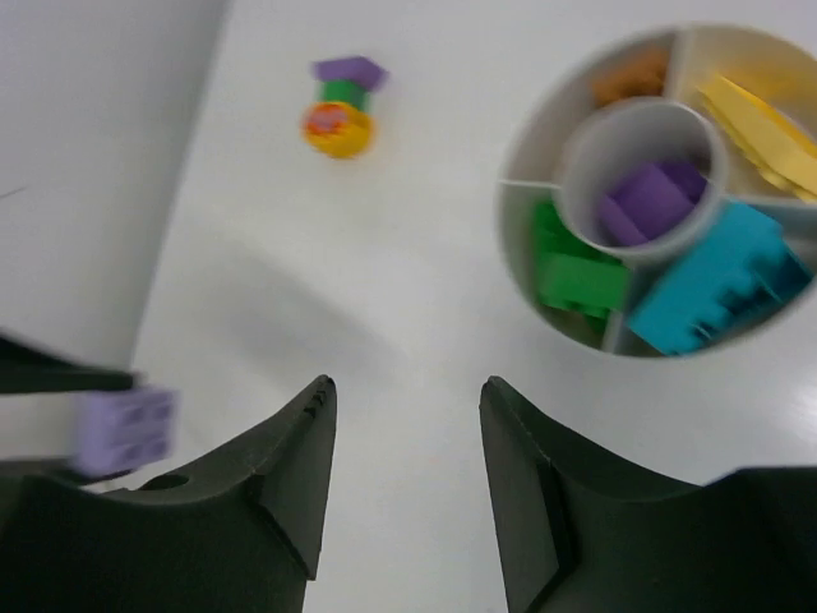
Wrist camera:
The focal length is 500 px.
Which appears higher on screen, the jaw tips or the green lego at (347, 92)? the green lego at (347, 92)
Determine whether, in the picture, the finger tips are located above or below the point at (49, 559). above
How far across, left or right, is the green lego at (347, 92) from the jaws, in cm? left by 5.4 centimetres
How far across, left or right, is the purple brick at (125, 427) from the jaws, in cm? left by 11.6 centimetres
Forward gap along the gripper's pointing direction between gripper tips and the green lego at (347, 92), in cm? around 35.2 centimetres
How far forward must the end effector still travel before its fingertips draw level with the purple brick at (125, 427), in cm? around 1.9 centimetres
